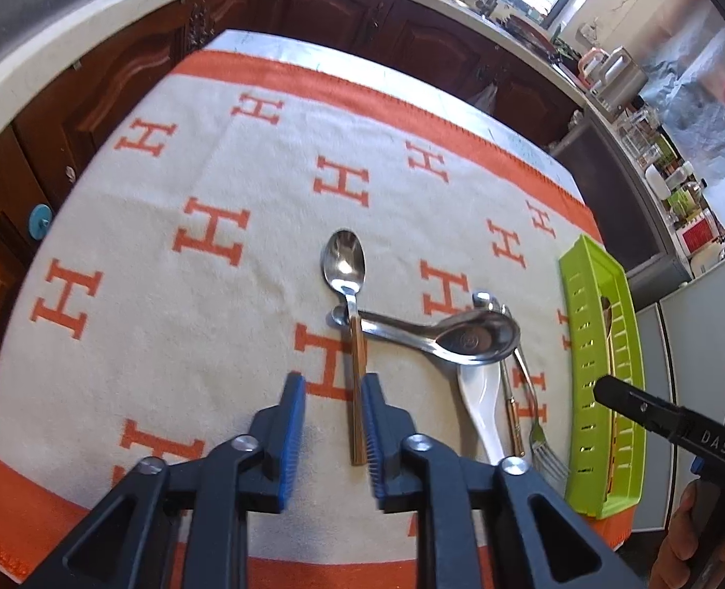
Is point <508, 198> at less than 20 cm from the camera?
No.
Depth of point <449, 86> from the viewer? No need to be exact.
83 cm.
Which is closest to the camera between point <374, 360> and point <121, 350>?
Point <121, 350>.
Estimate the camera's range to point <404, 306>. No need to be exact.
22 cm.
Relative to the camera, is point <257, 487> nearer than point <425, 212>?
Yes.
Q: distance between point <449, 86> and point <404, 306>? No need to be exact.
94 cm.
